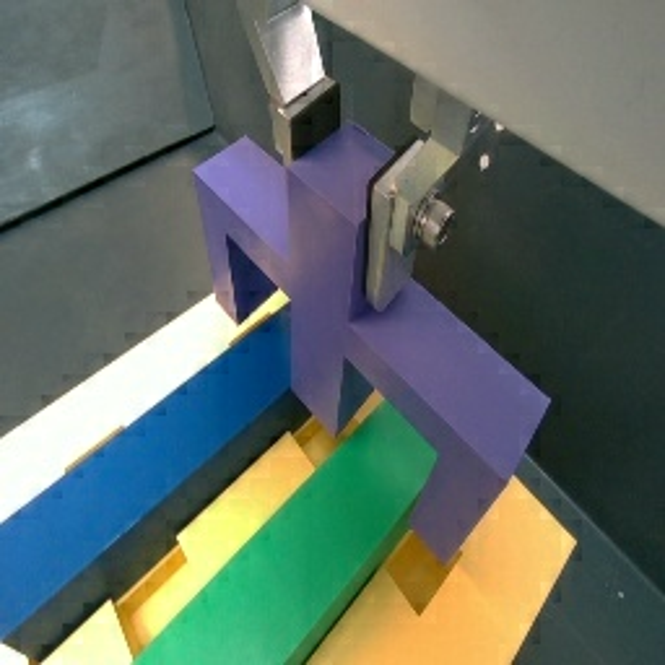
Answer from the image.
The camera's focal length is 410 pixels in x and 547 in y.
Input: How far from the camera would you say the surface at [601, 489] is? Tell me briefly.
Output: 254 millimetres or so.
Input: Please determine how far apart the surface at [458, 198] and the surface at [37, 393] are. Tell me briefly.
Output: It's about 323 millimetres.
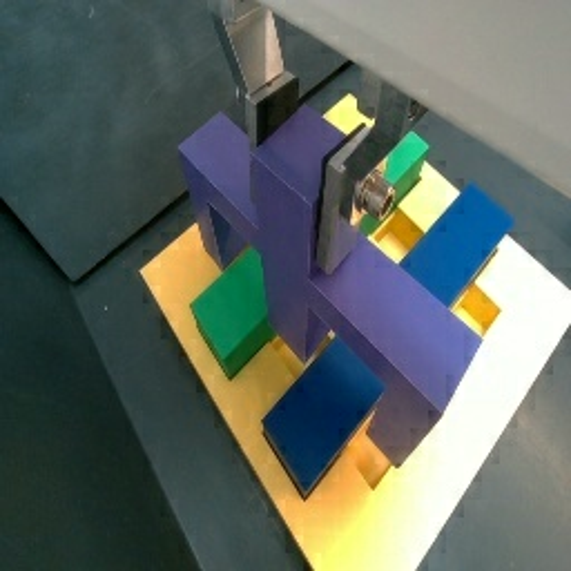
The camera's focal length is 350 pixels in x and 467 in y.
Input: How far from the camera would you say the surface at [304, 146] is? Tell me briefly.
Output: 133 millimetres or so.
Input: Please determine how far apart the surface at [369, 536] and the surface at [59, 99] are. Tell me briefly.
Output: It's about 345 millimetres.
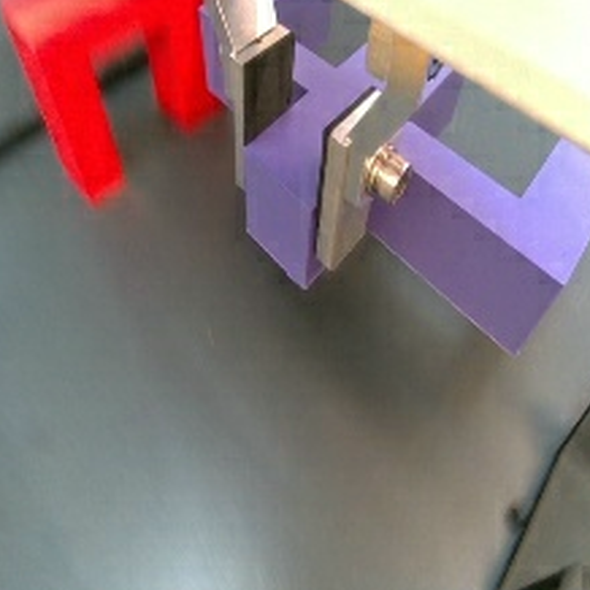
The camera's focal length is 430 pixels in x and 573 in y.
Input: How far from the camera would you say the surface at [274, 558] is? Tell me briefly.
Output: 142 millimetres or so.
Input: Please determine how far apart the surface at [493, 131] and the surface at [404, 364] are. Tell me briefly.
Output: It's about 134 millimetres.
